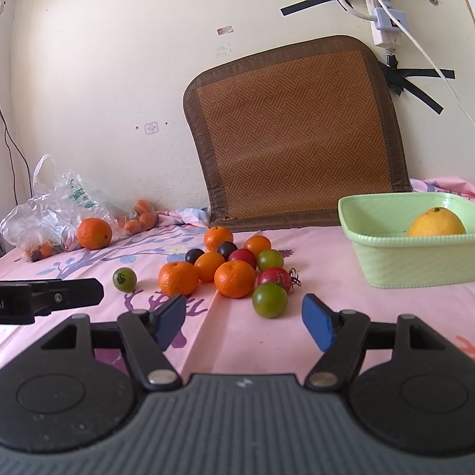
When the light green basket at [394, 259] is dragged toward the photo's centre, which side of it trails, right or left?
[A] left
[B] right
[B] right
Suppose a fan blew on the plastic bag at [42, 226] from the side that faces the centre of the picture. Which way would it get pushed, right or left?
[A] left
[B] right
[A] left
